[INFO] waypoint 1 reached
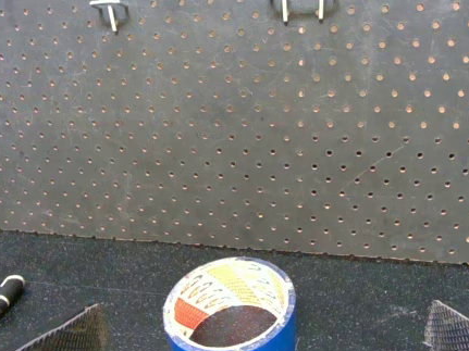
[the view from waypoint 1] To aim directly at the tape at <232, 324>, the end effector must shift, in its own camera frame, down.
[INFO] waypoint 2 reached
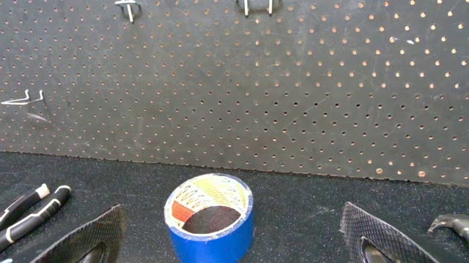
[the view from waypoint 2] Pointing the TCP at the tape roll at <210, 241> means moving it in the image down.
